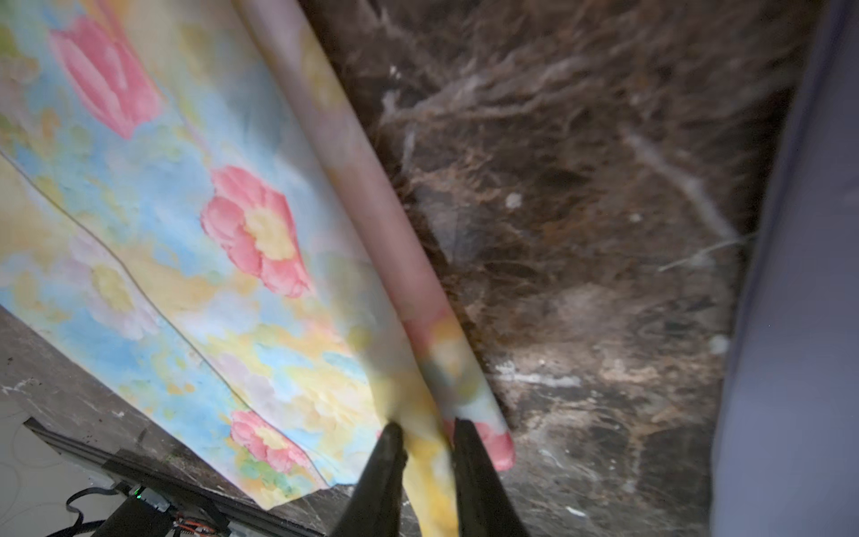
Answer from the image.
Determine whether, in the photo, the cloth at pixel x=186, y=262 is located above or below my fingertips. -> above
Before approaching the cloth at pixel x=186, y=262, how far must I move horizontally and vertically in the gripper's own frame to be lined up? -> 8.7 cm left and 4.1 cm up
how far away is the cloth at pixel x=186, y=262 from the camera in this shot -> 10.8 cm
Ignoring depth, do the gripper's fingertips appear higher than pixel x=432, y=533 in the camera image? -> yes
